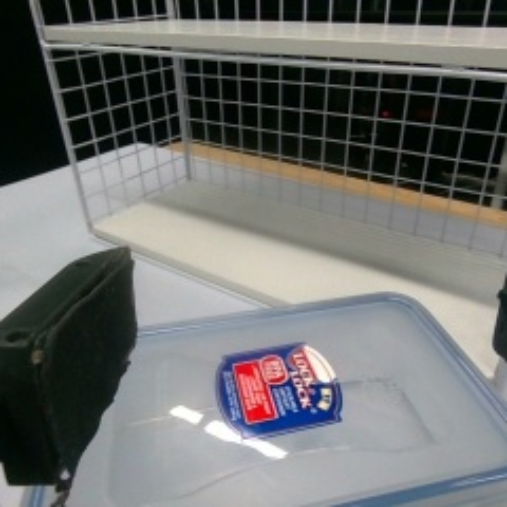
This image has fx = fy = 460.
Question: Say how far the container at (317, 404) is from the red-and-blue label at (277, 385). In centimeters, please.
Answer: about 2.0 cm

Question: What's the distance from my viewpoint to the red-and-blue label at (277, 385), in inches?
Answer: about 8.2 in

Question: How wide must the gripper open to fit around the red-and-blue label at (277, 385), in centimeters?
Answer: about 5.5 cm

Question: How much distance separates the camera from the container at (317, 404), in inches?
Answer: about 7.9 in

